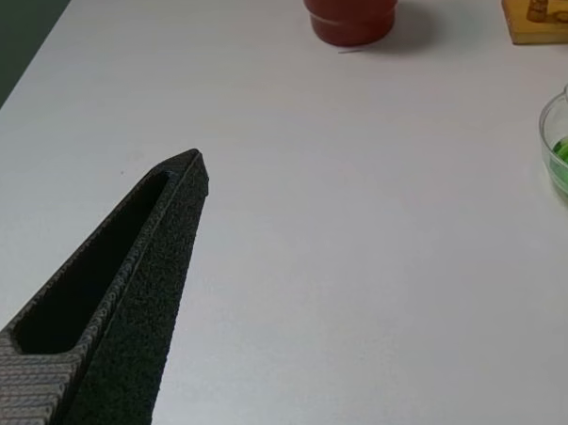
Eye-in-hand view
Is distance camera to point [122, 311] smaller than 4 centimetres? no
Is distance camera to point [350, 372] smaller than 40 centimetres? yes
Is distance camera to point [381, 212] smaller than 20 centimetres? no
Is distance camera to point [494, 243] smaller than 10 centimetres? no
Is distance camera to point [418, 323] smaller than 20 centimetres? no
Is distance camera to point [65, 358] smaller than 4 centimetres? no
